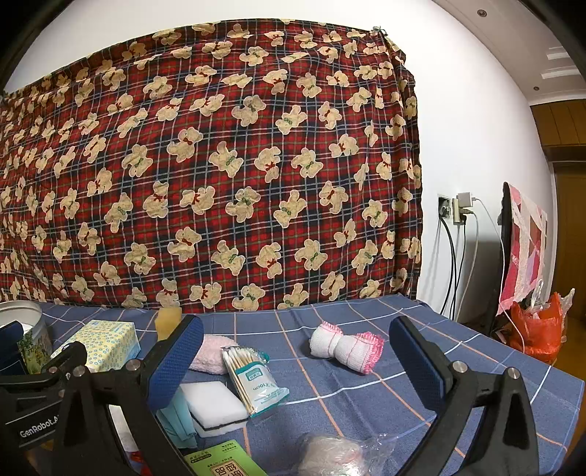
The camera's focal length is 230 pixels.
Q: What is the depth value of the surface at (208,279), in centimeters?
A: 46.8 centimeters
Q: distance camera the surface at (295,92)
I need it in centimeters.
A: 44.7 centimeters
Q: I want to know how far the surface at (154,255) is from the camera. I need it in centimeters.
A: 41.1 centimeters
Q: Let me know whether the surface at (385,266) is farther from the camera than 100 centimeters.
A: No
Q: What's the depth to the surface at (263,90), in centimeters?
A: 40.5 centimeters
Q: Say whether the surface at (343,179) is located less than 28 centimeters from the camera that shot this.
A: No
